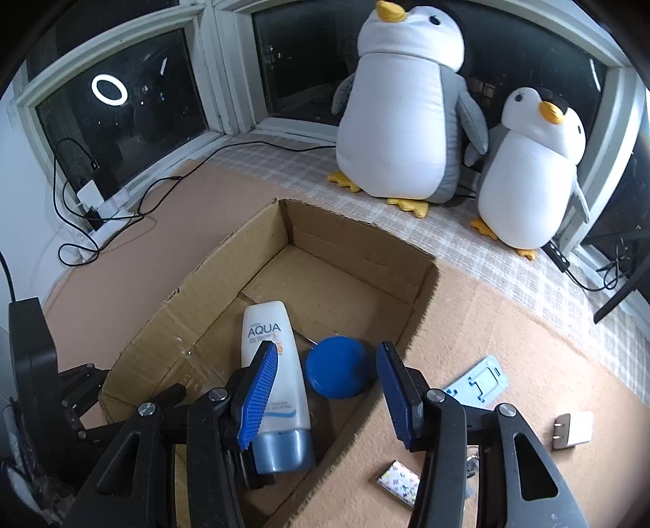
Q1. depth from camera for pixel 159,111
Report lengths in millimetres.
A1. Along the camera's viewing axis, pixel 159,111 is 363 millimetres out.

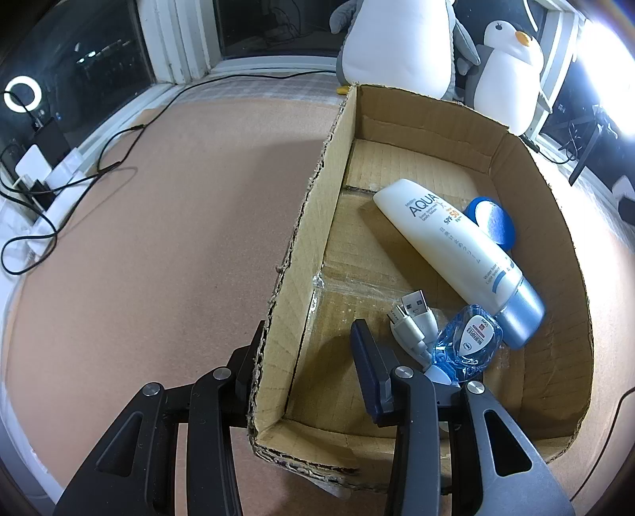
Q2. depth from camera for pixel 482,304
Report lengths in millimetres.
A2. Along the camera's viewing axis, pixel 482,304 is 114 millimetres out.

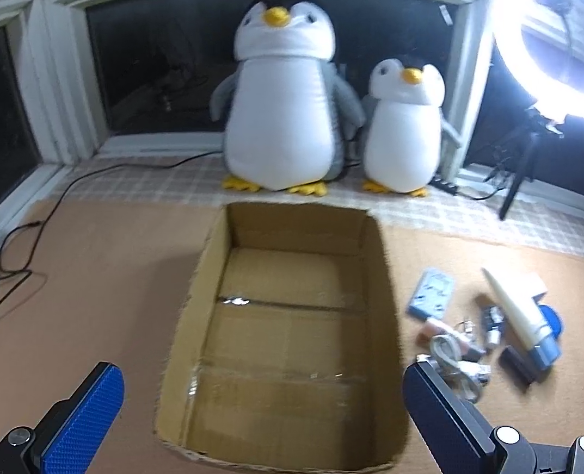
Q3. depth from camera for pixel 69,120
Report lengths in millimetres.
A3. Along the camera's viewing axis, pixel 69,120 is 508 millimetres out.

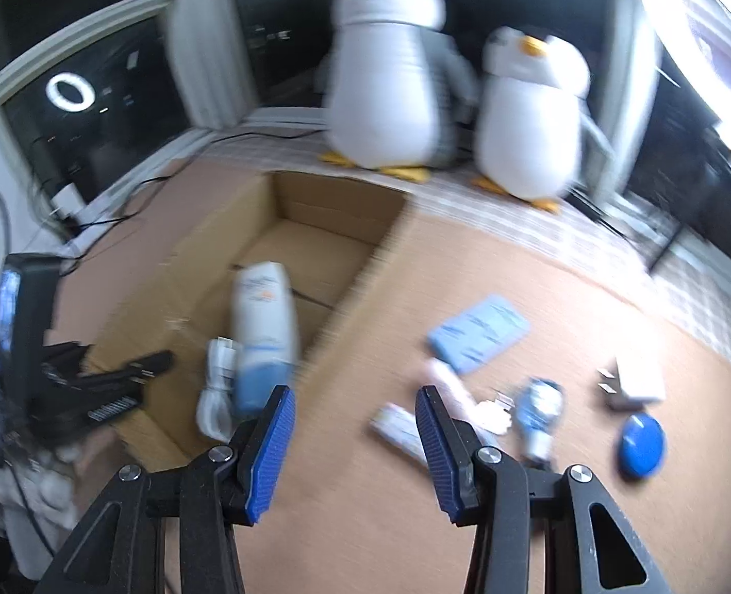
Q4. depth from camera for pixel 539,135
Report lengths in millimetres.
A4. Along the camera's viewing axis, pixel 539,135 is 260 millimetres out.

